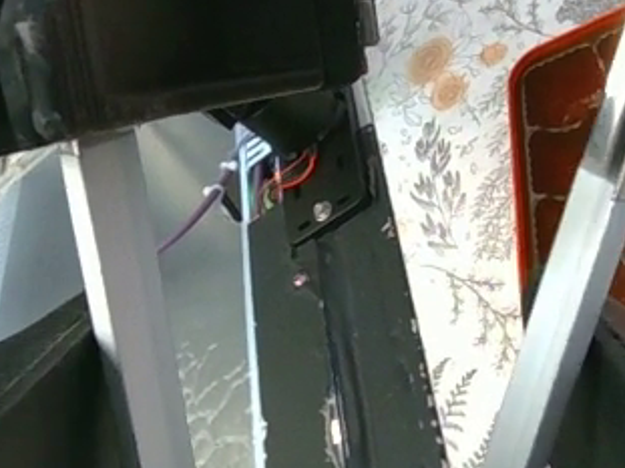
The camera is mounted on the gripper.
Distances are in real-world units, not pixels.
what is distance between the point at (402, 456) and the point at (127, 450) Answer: ~37.5 centimeters
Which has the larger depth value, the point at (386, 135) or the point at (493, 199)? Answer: the point at (386, 135)
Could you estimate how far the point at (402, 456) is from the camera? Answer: ~47.1 centimeters
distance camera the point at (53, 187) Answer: ~94.1 centimeters
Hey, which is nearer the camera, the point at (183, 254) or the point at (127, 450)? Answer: the point at (127, 450)
